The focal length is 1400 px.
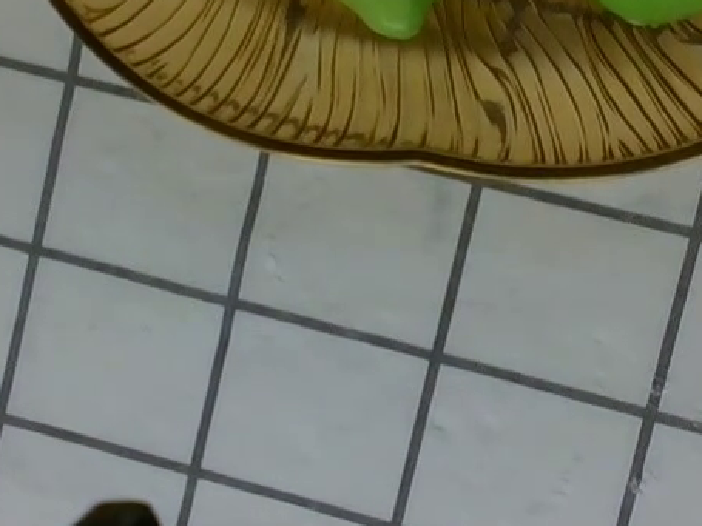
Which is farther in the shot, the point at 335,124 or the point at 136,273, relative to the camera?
the point at 136,273

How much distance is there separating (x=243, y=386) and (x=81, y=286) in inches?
1.74

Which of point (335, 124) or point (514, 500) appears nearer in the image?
point (335, 124)

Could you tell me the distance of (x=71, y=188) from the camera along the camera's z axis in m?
0.324

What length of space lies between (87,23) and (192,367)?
84 mm

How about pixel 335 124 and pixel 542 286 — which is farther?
pixel 542 286

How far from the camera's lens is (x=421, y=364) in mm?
309

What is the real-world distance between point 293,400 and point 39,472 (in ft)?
0.211

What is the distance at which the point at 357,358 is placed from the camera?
313 mm

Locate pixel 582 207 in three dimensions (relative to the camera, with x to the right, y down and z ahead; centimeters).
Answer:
(5.0, -1.2, 29.8)

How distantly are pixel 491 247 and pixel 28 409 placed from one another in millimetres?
115

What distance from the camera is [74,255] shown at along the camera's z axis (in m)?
0.325

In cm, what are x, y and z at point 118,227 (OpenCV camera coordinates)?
(-5.3, -0.8, 32.3)

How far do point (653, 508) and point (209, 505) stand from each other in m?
0.100

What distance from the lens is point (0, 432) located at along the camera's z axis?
1.095ft

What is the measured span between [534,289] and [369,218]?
4.0cm

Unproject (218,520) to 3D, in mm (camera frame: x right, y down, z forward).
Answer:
(-30, 59, 324)

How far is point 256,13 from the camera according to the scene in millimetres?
301

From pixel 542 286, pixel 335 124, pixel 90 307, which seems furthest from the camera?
pixel 90 307

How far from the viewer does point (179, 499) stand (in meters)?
0.325

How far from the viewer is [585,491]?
304 mm

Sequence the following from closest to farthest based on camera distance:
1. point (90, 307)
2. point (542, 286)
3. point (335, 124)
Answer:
point (335, 124) → point (542, 286) → point (90, 307)

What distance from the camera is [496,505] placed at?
30.8 centimetres
